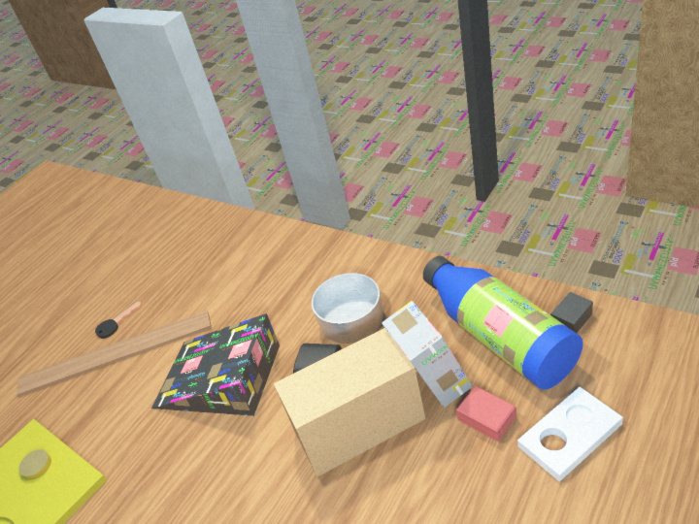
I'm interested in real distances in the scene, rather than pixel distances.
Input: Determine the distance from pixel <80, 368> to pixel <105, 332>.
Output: 2 inches
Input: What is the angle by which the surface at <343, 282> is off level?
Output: 88°
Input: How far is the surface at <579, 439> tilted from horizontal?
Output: 0°
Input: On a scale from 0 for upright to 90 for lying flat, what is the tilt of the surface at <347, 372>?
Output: 90°
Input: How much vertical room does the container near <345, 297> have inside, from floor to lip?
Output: 1 inch
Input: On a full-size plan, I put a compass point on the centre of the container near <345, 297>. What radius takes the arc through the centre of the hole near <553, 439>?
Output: 9 inches
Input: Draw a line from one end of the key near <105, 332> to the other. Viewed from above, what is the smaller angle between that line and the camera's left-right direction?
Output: 47°
